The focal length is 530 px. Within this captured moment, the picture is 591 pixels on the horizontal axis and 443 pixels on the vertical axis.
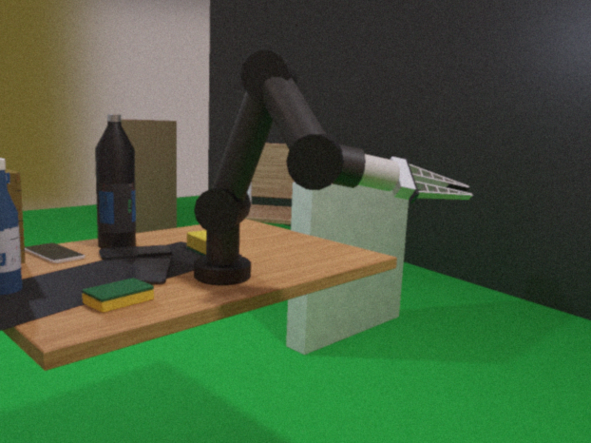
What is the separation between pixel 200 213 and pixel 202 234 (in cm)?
26.4

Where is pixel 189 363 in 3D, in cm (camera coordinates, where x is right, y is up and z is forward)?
(-43.8, -58.7, 221.1)

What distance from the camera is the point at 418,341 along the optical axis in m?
2.525

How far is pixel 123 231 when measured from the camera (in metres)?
1.251

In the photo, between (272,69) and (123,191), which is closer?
(272,69)

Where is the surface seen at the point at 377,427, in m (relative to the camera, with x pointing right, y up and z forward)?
(0.278, -0.696, 1.809)

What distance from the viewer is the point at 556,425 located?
1.865 m

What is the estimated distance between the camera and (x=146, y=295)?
918 millimetres

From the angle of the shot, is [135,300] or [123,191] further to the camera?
[123,191]

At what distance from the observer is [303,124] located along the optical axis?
0.872 meters

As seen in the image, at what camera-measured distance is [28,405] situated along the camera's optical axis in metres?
1.855

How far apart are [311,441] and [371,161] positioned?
1164 mm

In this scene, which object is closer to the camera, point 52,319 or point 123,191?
point 52,319

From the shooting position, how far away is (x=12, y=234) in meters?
0.921

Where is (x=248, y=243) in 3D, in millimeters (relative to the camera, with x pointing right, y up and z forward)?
(-120, -57, 1365)

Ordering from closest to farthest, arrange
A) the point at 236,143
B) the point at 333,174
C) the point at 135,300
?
the point at 333,174, the point at 135,300, the point at 236,143

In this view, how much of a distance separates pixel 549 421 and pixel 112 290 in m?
1.668

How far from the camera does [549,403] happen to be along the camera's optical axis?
2010 mm

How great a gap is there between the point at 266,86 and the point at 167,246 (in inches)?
20.15

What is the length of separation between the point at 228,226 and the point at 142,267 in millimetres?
220

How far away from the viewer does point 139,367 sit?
7.090 ft

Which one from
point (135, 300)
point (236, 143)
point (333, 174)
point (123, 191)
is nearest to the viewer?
point (333, 174)

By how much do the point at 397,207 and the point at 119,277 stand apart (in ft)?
5.981
